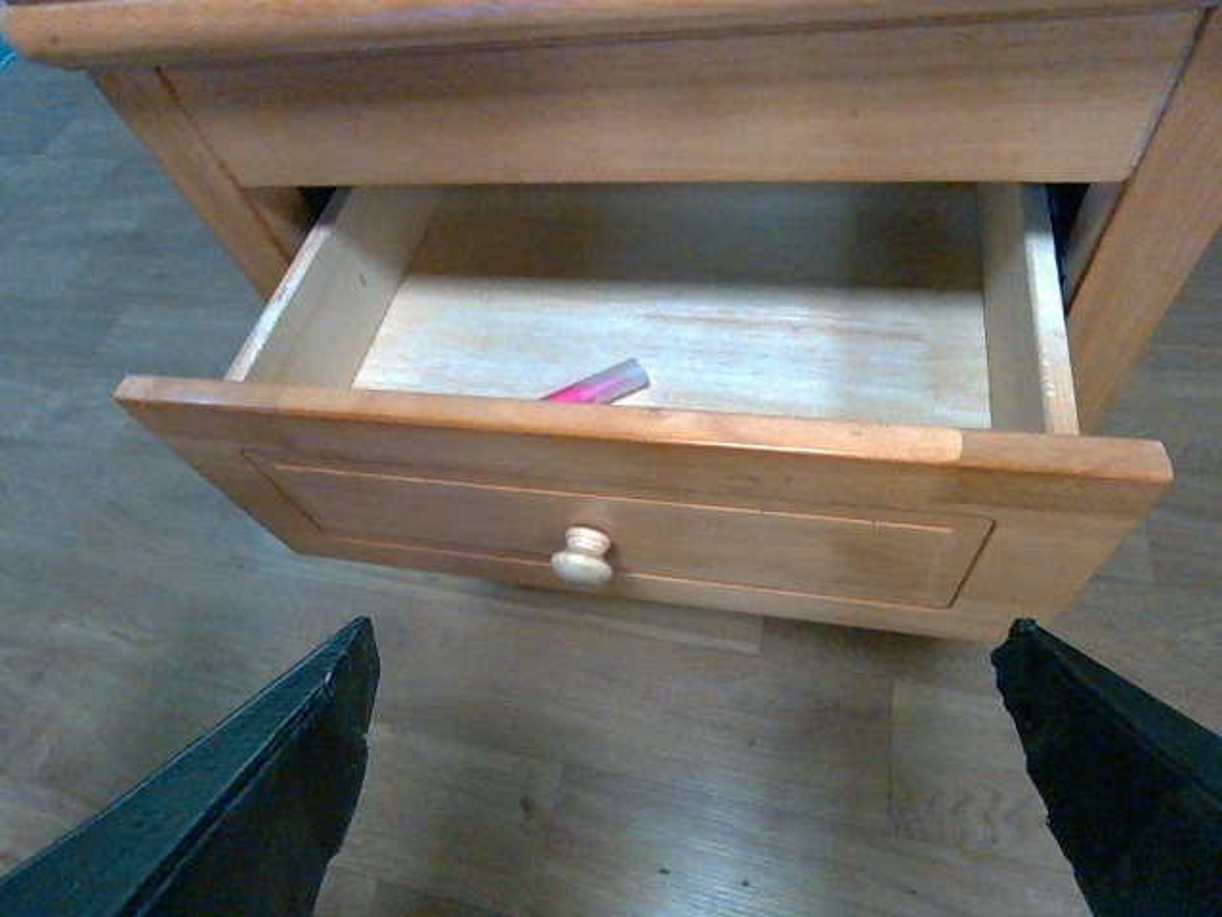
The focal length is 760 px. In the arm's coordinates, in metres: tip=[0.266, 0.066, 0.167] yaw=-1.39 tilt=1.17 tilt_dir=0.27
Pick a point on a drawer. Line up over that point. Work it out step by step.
Drawer: at (631, 528)
Spot straight below the gripper: below the picture
Error right in the picture: about -0.032 m
Error up in the picture: about 0.117 m
Picture right, in the arm's axes = (cos(yaw), sin(yaw)) = (cos(-1.39), sin(-1.39)) = (0.180, -0.984)
Picture up, in the arm's axes = (-sin(yaw), cos(yaw)) = (0.984, 0.180)
Move = error right * picture right + error up * picture up = -0.032 * (0.180, -0.984) + 0.117 * (0.984, 0.180) = (0.109, 0.053) m
New position = tip + move = (0.266, 0.066) + (0.109, 0.053) = (0.375, 0.119) m
Distance to move = sqrt(0.109^2 + 0.053^2) = 0.121 m
Already lined up (within 0.02 m)? 0.121 >= 0.02, so no
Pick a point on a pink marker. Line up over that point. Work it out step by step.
Pink marker: at (594, 384)
Spot straight below the gripper: below the picture
Error right in the picture: about -0.054 m
Error up in the picture: about 0.219 m
Picture right, in the arm's axes = (cos(yaw), sin(yaw)) = (cos(-1.39), sin(-1.39)) = (0.180, -0.984)
Picture up, in the arm's axes = (-sin(yaw), cos(yaw)) = (0.984, 0.180)
Move = error right * picture right + error up * picture up = -0.054 * (0.180, -0.984) + 0.219 * (0.984, 0.180) = (0.206, 0.093) m
New position = tip + move = (0.266, 0.066) + (0.206, 0.093) = (0.472, 0.159) m
Distance to move = sqrt(0.206^2 + 0.093^2) = 0.226 m
Already lined up (within 0.02 m)? 0.226 >= 0.02, so no
